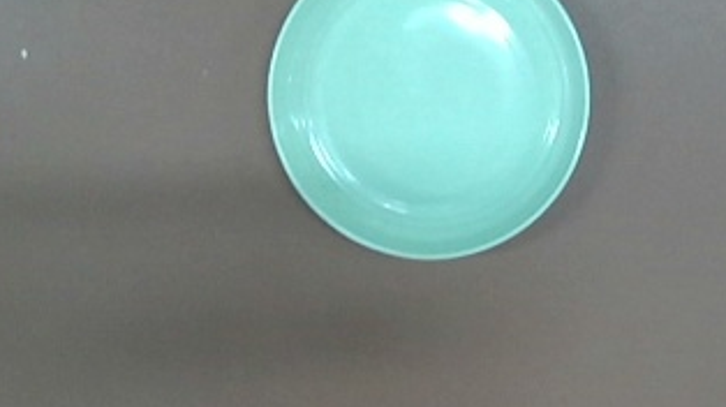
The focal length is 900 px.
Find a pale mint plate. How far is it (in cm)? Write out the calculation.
Location: (428, 89)
Edges: (269, 95), (588, 95)
Apparent span = 588 - 269 = 319 px
True span ≈ 19.7 cm
Depth = focal length * true span / apparent span = 900 * 19.7 / 319 = 55.6 cm
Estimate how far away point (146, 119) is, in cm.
58.5
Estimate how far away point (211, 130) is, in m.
0.584
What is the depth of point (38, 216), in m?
0.602
